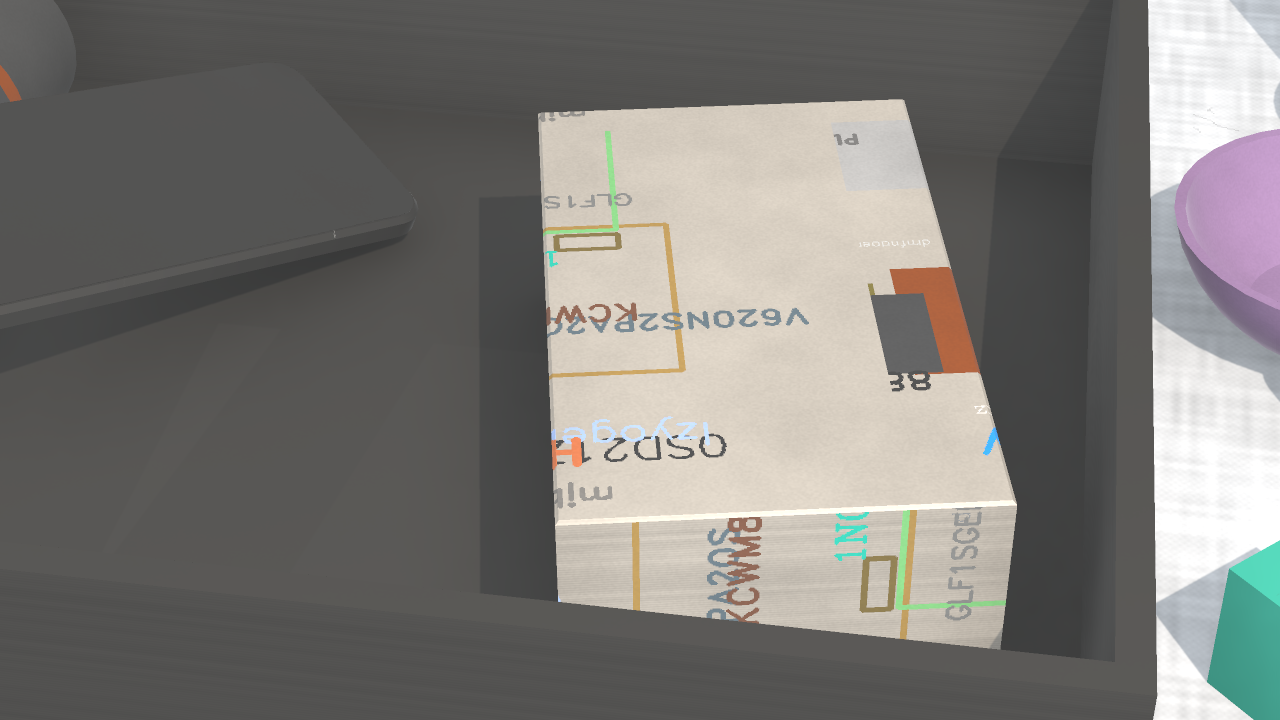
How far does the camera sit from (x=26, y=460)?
0.598 meters

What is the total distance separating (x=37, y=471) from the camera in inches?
23.41

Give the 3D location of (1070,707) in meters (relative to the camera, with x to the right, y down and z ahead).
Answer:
(0.080, 0.064, 0.435)

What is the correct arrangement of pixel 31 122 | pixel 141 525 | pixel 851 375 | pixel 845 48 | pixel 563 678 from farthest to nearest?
pixel 845 48
pixel 31 122
pixel 141 525
pixel 851 375
pixel 563 678

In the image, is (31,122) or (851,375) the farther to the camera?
(31,122)

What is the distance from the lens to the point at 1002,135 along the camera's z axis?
0.702 m

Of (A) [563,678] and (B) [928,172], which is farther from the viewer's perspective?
(B) [928,172]

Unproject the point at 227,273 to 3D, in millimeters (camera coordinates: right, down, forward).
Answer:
(-110, -23, 624)

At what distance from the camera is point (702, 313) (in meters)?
0.545

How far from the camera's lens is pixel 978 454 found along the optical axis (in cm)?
50.4

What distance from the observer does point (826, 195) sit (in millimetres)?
584

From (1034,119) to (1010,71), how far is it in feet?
0.059

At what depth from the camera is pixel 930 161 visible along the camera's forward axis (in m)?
0.705

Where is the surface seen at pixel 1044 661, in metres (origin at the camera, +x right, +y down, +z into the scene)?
(0.075, 0.056, 0.437)

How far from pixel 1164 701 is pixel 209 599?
0.219 m

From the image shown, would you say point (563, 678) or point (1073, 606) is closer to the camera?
point (563, 678)

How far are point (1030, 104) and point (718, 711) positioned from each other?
0.982 ft

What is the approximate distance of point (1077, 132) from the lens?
697mm

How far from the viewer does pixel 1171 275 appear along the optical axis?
0.663 meters

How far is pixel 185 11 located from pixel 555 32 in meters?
0.116

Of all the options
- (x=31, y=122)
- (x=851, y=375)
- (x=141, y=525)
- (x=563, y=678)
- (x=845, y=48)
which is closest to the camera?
(x=563, y=678)

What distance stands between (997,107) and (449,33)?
0.546 ft

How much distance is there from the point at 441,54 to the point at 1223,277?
0.819 ft
